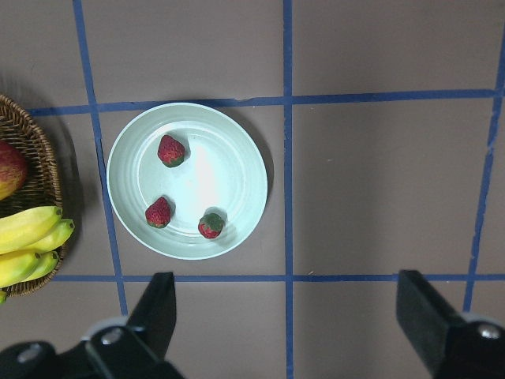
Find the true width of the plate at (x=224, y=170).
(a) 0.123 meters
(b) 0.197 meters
(b) 0.197 meters
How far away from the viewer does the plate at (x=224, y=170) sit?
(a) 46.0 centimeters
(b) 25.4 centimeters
(a) 46.0 centimeters
